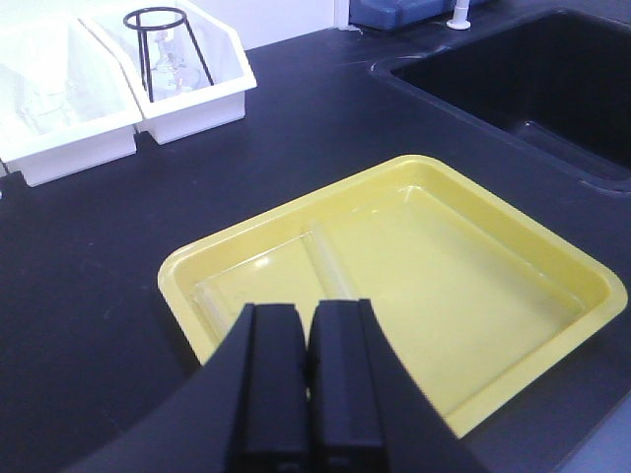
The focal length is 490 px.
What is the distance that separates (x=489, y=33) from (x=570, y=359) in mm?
711

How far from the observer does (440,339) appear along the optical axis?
403 mm

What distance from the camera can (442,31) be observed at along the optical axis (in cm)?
92.0

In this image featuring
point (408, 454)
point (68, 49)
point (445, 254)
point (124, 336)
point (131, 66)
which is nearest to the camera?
point (408, 454)

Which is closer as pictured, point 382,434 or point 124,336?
point 382,434

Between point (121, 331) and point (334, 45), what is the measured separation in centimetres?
65.3

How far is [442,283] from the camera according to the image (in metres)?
0.45

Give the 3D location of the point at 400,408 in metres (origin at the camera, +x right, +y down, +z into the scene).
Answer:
(0.016, 0.032, 0.080)

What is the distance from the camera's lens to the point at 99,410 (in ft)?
1.19

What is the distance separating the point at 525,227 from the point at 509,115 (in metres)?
0.72

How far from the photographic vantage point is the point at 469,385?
14.64 inches

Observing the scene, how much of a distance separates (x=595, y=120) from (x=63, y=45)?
0.99 metres

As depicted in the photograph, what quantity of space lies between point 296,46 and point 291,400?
86.4cm

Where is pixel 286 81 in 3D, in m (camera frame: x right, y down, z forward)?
(-0.030, -0.214, 0.778)

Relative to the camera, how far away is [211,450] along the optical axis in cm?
6.7

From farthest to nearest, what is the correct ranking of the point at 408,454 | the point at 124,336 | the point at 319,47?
the point at 319,47 → the point at 124,336 → the point at 408,454

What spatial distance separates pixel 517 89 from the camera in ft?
3.46

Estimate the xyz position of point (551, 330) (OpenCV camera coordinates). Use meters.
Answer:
(0.204, 0.096, 0.407)

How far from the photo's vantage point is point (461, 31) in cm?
92.1

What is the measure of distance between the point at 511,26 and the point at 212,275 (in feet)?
2.63

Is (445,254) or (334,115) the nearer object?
(445,254)

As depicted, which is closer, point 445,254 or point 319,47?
point 445,254

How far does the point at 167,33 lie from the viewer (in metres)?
0.64
